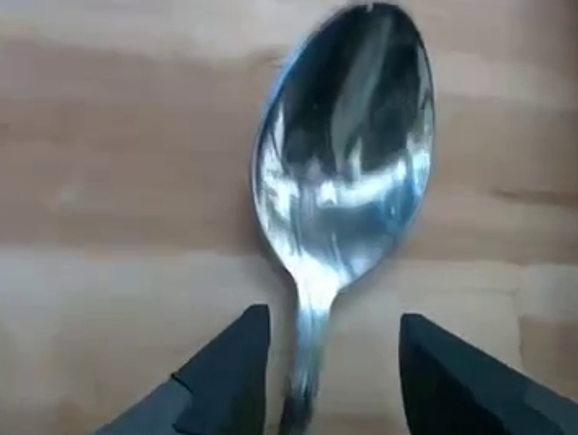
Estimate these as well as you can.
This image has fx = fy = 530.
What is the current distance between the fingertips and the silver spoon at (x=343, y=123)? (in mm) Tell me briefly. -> The straight-line distance between the gripper tips and the silver spoon at (x=343, y=123) is 46mm.
